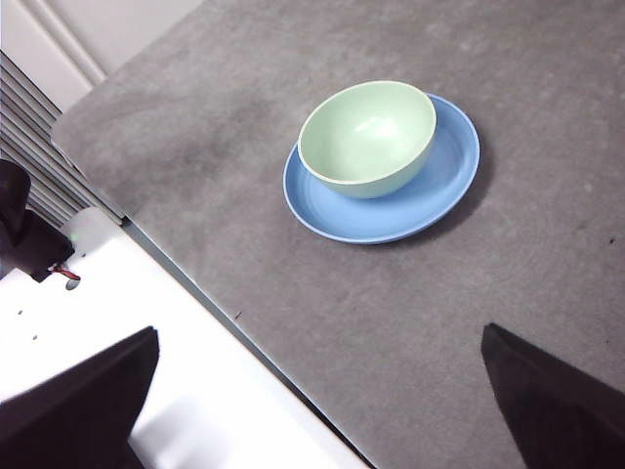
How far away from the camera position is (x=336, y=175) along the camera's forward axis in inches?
18.13

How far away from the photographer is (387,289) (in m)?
0.391

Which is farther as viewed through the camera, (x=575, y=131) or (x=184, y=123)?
(x=184, y=123)

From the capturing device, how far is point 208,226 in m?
0.500

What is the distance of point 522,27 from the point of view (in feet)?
1.721

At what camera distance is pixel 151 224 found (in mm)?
527

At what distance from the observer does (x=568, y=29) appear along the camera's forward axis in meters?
0.500

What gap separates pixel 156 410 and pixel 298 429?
133 mm

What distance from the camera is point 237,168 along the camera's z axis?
538 mm

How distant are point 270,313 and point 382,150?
8.11 inches

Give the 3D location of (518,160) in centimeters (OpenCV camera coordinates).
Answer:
(18.9, -6.9, 42.4)

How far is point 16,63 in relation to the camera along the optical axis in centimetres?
122.8

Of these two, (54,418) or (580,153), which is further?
(580,153)

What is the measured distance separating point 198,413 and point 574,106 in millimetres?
457

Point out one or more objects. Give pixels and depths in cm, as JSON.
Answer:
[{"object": "white panel", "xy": [220, 376], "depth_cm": 39.1}, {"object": "plate", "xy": [431, 199], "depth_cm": 42.2}, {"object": "bowl", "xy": [368, 138], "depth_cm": 47.8}]

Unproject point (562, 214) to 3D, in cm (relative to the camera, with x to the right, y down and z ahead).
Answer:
(20.8, -1.6, 38.0)

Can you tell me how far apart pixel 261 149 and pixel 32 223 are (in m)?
0.264

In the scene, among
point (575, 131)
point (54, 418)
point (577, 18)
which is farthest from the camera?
point (577, 18)
